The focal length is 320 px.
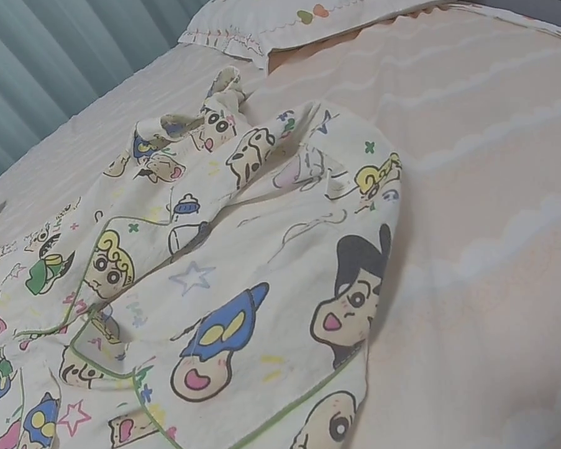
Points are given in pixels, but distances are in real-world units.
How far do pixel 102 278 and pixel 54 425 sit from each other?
10.3 cm

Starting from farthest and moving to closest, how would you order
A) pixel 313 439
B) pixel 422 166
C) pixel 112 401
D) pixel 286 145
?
pixel 286 145 > pixel 422 166 > pixel 112 401 > pixel 313 439

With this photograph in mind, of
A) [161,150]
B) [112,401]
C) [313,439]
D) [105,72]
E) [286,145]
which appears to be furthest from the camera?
[105,72]

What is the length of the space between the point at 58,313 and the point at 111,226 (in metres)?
0.078

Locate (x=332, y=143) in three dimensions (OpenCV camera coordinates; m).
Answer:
(0.033, -0.050, 0.212)

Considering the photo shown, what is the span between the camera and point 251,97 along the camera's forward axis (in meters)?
0.381

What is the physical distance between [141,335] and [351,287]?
0.122 m

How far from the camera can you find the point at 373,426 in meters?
0.108

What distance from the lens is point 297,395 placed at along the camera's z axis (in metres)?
0.112

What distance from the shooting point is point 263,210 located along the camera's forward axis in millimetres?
219

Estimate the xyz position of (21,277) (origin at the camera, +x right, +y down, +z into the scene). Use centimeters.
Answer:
(-24.2, 3.9, 23.7)

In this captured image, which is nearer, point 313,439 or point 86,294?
point 313,439

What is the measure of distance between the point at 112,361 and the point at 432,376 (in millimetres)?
152

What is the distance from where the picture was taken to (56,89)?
1.250 meters

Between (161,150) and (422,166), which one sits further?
(161,150)

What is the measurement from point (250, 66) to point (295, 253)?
1.437ft

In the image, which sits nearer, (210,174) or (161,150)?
(210,174)

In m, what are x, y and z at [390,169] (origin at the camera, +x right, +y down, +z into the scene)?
(0.055, -0.028, 0.168)

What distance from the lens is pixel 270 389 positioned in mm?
111

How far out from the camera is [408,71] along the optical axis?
32.5 cm

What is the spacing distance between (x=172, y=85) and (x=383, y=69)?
0.444 m

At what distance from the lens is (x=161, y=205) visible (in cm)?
26.6

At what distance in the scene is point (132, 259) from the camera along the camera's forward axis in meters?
0.199
